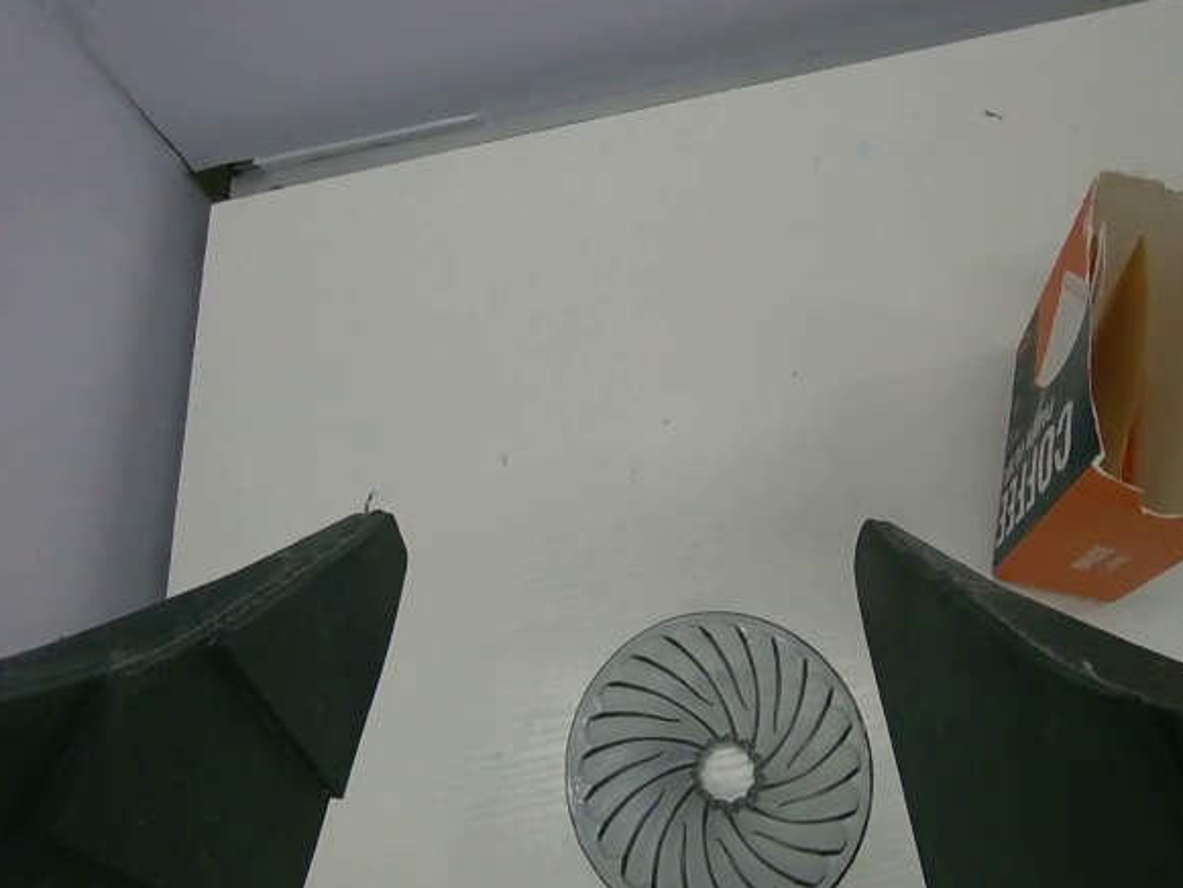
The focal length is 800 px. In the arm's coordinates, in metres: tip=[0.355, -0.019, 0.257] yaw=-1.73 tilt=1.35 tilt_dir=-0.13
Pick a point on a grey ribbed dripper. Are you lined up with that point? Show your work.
Grey ribbed dripper: pixel (717, 750)
Going straight down, the gripper lands at: (703, 694)
Offset right in the image ~ 0.004 m
Offset up in the image ~ -0.018 m
Image right, in the arm's axes = (cos(yaw), sin(yaw)) = (cos(-1.73), sin(-1.73)) = (-0.159, -0.987)
Image up, in the arm's axes = (-sin(yaw), cos(yaw)) = (0.987, -0.159)
Move = offset right * image right + offset up * image up = 0.004 * (-0.159, -0.987) + (-0.018) * (0.987, -0.159) = (-0.018, -0.001) m
Goal = tip + move = (0.355, -0.019) + (-0.018, -0.001) = (0.337, -0.020) m
Distance to move = sqrt((-0.018)**2 + (-0.001)**2) = 0.018 m
Lined up (within 0.02 m)? 0.018 < 0.02, so yes
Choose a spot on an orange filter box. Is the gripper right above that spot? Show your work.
Orange filter box: pixel (1165, 351)
Going straight down, the gripper lands at: (703, 694)
Offset right in the image ~ 0.188 m
Offset up in the image ~ 0.121 m
Image right, in the arm's axes = (cos(yaw), sin(yaw)) = (cos(-1.73), sin(-1.73)) = (-0.159, -0.987)
Image up, in the arm's axes = (-sin(yaw), cos(yaw)) = (0.987, -0.159)
Move = offset right * image right + offset up * image up = 0.188 * (-0.159, -0.987) + 0.121 * (0.987, -0.159) = (0.090, -0.205) m
Goal = tip + move = (0.355, -0.019) + (0.090, -0.205) = (0.445, -0.224) m
Distance to move = sqrt(0.090**2 + (-0.205)**2) = 0.224 m
Lined up (within 0.02 m)? 0.224 >= 0.02, so no
